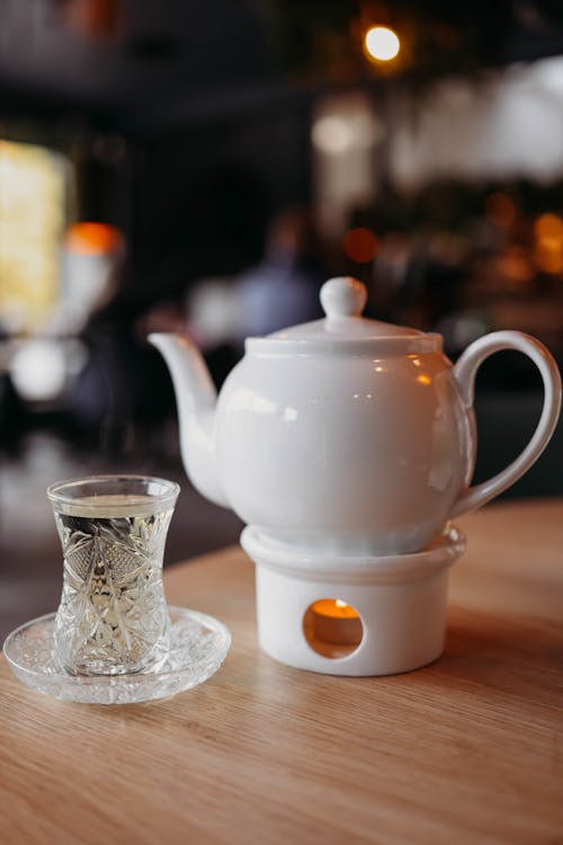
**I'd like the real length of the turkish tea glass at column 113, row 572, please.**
Approximately 0.09 meters.

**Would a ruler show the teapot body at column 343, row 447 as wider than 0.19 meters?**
No.

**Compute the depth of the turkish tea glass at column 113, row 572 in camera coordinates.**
Approximately 0.65 meters.

